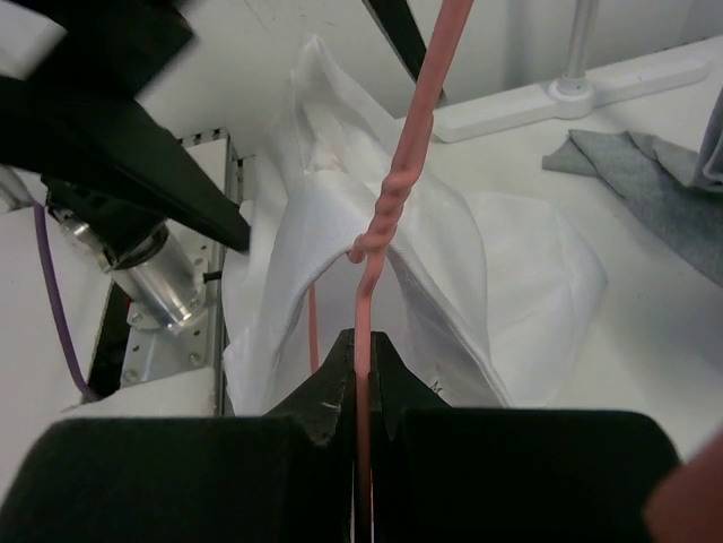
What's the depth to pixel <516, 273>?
0.388 m
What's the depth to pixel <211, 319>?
0.425 m
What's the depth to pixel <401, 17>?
0.141 m
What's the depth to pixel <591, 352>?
0.345 m
